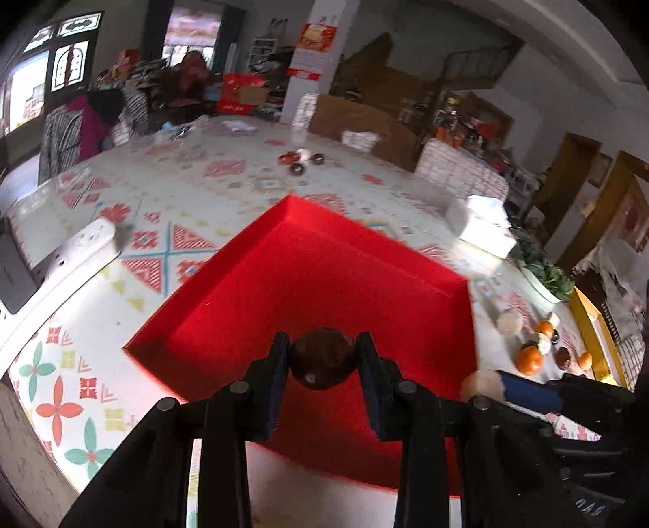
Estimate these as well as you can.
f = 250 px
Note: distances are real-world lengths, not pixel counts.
point-to-point distance pixel 200,227–pixel 223,170: 16.4 centimetres.
camera-to-pixel 522,261 distance: 43.0 centimetres.
pixel 248,241 camera range: 22.8 centimetres.
camera depth of pixel 456,193: 84.9 centimetres.
pixel 200,227 camera distance: 25.2 centimetres.
depth reading for pixel 500,155: 209.2 centimetres.
pixel 223,170 camera depth: 36.3 centimetres.
